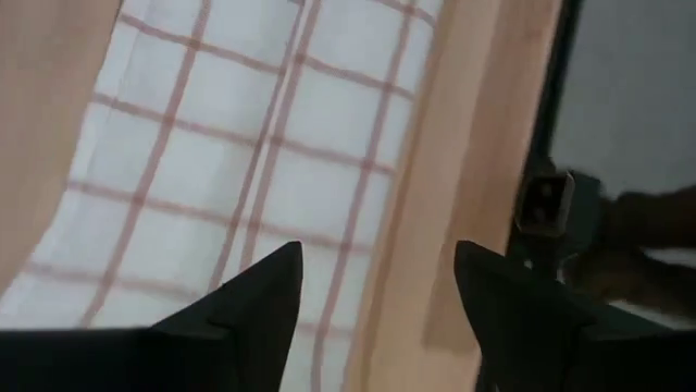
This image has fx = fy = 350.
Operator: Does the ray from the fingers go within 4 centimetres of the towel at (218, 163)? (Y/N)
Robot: N
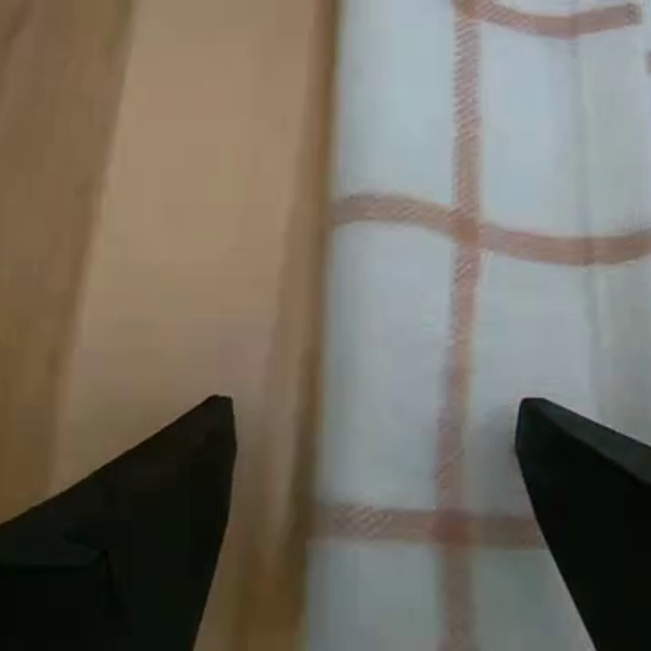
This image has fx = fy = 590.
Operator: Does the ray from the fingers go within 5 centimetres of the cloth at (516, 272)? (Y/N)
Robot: Y
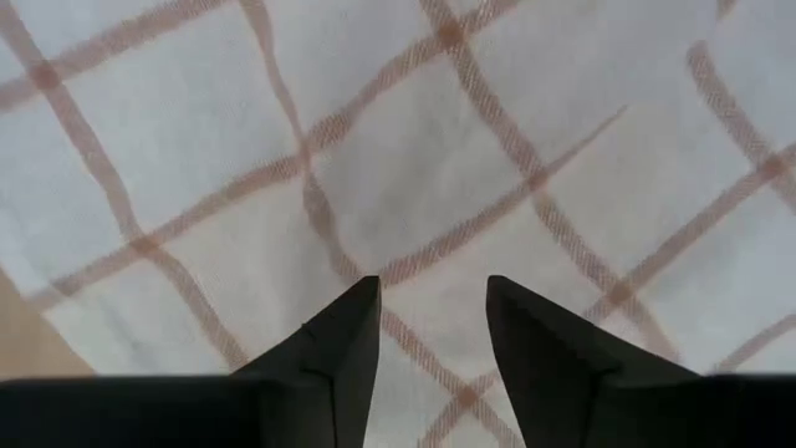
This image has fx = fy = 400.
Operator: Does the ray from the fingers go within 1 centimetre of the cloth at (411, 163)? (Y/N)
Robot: N
